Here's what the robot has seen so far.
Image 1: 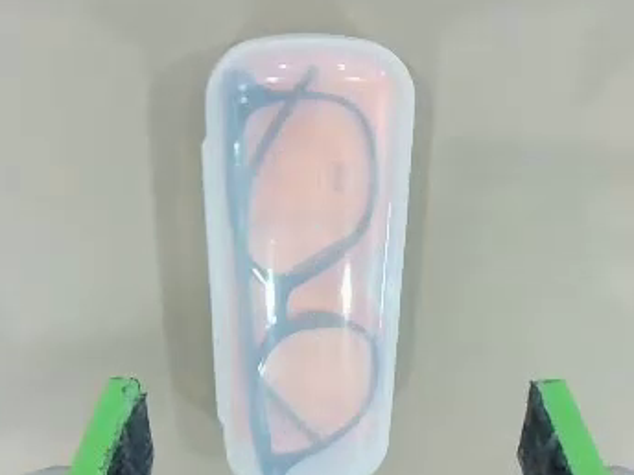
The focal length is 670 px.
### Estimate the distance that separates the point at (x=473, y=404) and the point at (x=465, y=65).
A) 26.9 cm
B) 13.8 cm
B

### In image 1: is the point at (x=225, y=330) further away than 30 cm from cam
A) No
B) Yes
A

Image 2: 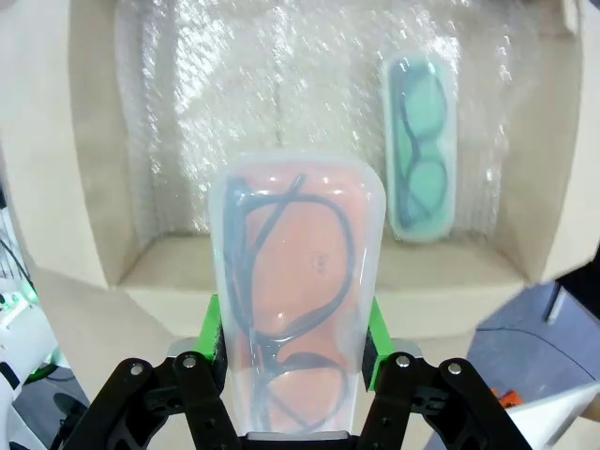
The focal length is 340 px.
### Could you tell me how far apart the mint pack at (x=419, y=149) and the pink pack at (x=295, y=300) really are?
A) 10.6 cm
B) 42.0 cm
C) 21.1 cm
C

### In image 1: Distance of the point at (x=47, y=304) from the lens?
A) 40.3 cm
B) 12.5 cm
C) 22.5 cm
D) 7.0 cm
C

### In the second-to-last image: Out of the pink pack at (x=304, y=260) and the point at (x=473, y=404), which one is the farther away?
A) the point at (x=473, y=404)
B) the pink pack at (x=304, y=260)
A

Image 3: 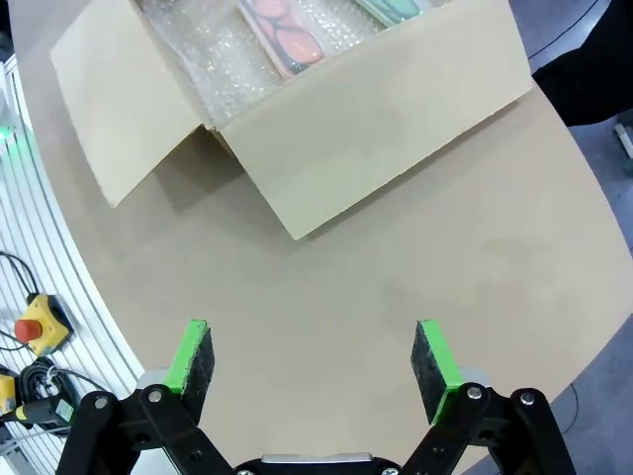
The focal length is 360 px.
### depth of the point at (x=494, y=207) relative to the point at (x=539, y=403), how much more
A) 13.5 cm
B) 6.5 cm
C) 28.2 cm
C

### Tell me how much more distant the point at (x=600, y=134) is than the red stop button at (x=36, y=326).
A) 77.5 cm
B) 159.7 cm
A

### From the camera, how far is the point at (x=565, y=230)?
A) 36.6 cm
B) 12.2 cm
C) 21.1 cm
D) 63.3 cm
A

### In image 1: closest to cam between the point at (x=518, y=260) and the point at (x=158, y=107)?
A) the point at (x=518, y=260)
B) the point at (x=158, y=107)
B

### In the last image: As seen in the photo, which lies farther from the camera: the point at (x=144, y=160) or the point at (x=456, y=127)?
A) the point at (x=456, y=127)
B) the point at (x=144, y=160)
A

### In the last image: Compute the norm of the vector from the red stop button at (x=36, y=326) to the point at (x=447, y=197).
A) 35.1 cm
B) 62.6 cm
B

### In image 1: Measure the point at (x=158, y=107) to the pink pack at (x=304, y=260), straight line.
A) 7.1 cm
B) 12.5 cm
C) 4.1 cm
A

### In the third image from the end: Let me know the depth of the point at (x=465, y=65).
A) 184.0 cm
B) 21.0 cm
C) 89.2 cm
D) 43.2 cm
B

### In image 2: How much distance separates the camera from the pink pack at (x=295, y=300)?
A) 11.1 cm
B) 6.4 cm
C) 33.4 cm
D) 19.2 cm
A

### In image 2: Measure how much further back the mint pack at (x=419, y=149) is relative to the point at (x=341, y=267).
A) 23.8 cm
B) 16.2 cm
B

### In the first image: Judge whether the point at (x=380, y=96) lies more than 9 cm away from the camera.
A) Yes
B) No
A

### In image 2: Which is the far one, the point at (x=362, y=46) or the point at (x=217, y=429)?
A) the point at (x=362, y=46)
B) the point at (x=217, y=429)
A

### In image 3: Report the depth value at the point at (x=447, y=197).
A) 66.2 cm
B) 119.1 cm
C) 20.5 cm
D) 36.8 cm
D

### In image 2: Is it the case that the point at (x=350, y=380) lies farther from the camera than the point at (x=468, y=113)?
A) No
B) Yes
A

